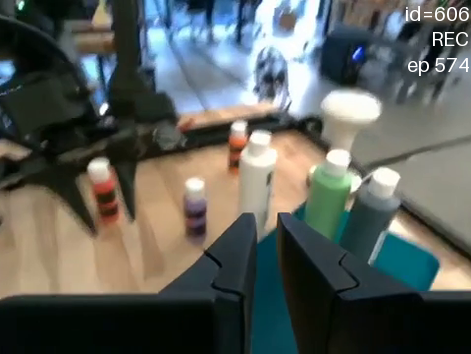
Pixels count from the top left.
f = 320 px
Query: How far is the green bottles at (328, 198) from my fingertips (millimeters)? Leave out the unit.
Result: 300
